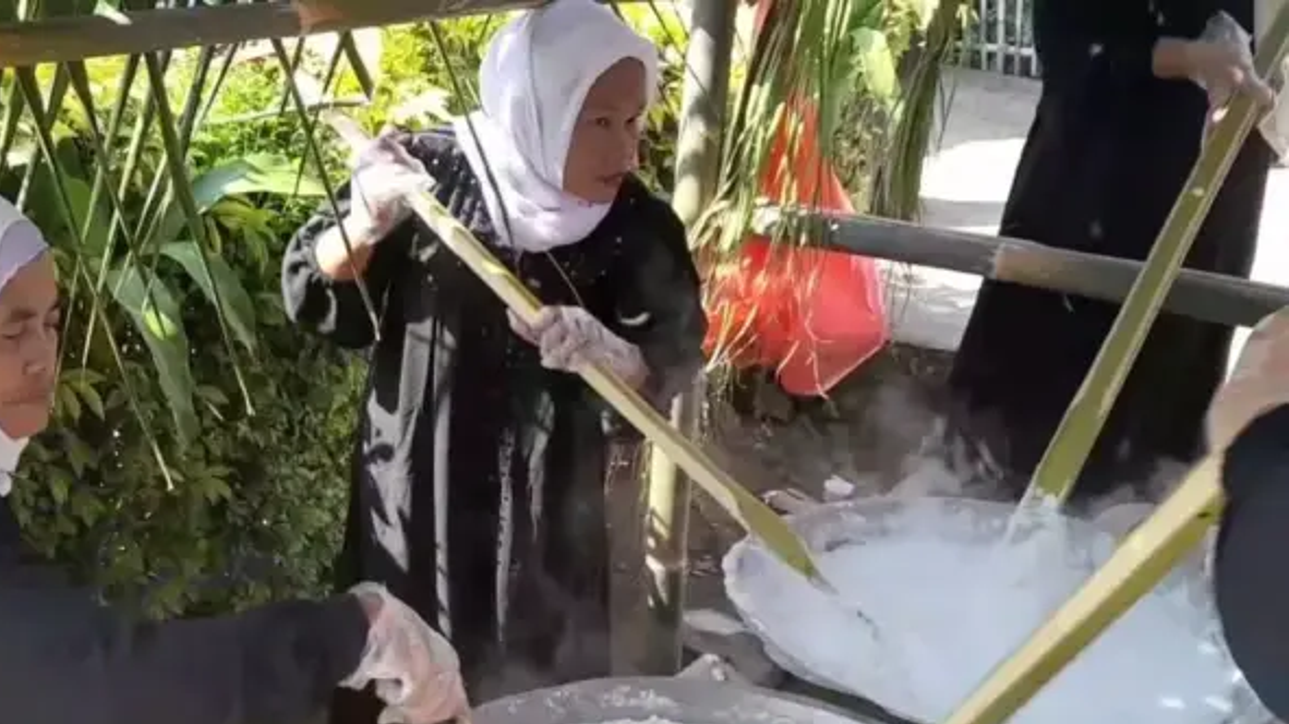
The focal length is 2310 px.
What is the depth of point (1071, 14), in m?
3.937
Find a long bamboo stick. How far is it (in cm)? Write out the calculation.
Pixel: (609, 384)
Opposite edges: (326, 118), (823, 585)
Size in pixels = sqrt((823 - 326)**2 + (585 - 118)**2) = 682 px
True size ~ 85.2 cm
Depth = focal length * true size / size in pixels = 2310 * 85.2 / 682 = 288.6 cm
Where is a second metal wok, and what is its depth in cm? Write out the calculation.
Pixel: (971, 520)
Opposite edges: (731, 550), (1268, 712)
Size in pixels = sqrt((1268 - 731)**2 + (712 - 550)**2) = 561 px
True size ~ 71.8 cm
Depth = focal length * true size / size in pixels = 2310 * 71.8 / 561 = 295.6 cm
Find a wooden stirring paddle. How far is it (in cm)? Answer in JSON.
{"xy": [1037, 661], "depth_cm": 228.7}
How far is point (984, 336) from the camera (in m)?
4.383
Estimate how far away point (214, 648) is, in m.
2.546
